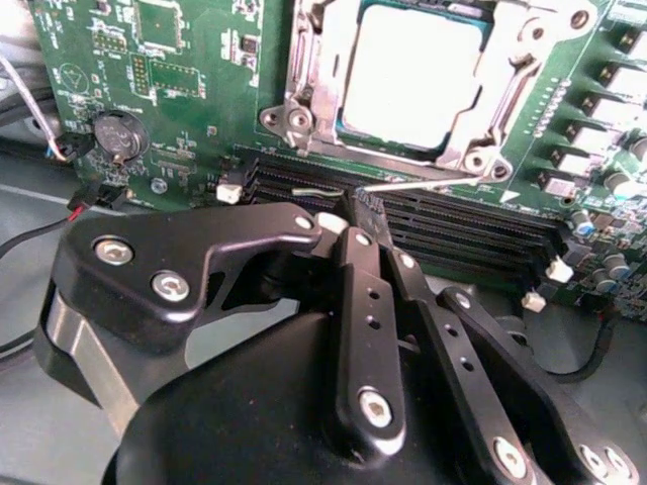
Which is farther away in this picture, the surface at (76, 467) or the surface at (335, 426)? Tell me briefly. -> The surface at (76, 467), I'd say.
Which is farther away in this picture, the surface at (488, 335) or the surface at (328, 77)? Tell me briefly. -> The surface at (328, 77), I'd say.
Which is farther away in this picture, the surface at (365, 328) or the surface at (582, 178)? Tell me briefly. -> The surface at (582, 178), I'd say.
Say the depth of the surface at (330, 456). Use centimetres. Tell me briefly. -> Its depth is about 6.1 centimetres.
